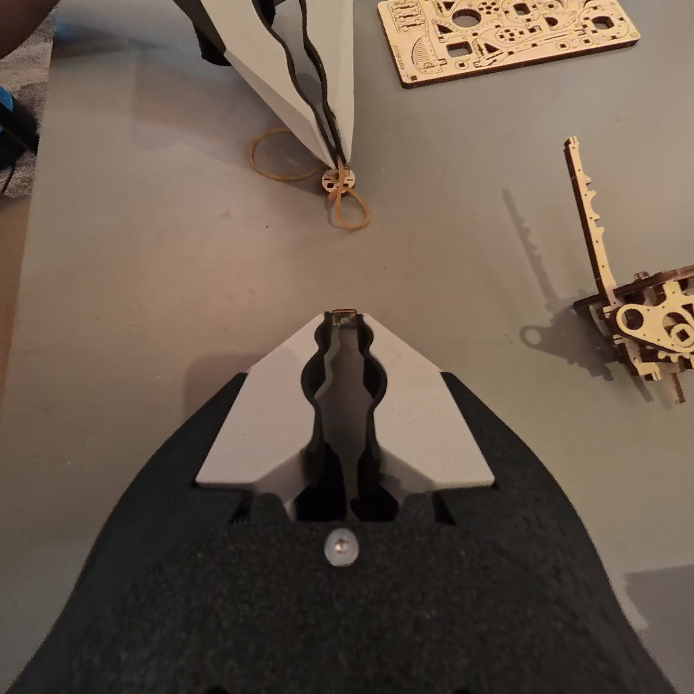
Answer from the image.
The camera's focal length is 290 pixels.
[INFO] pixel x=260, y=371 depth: 96 millimetres
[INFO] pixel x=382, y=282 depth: 164 millimetres
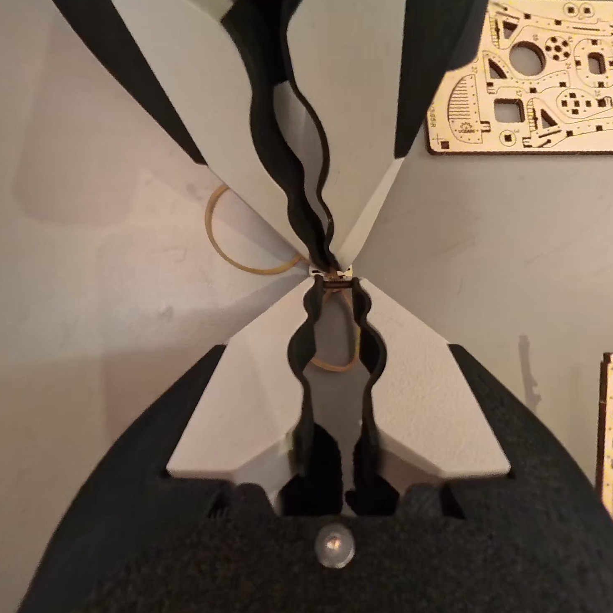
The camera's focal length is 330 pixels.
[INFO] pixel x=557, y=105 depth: 170 millimetres
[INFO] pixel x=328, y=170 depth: 98 millimetres
